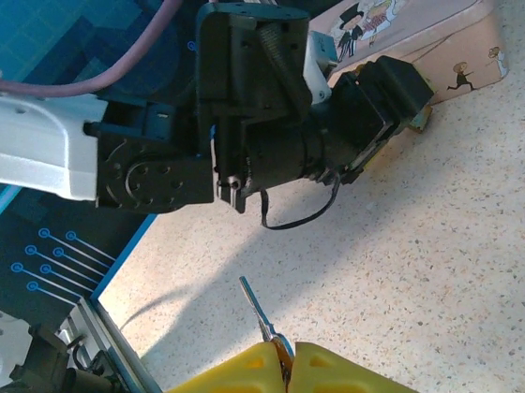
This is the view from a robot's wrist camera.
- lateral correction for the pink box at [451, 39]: 15 cm to the right
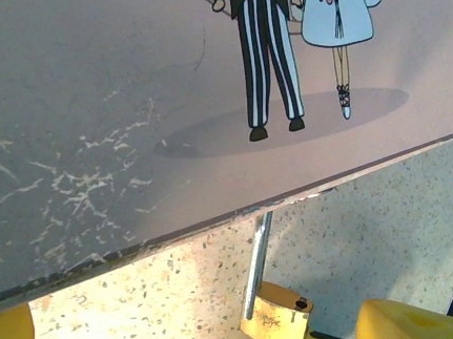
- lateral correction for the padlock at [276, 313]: 4 cm to the right
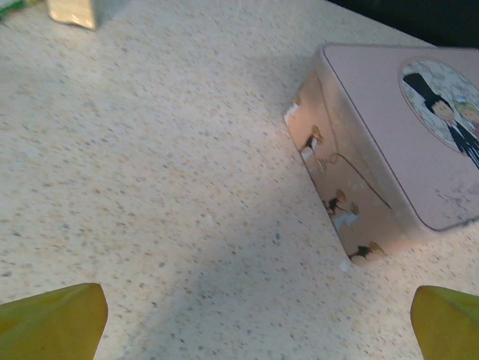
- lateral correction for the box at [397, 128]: 11 cm to the right
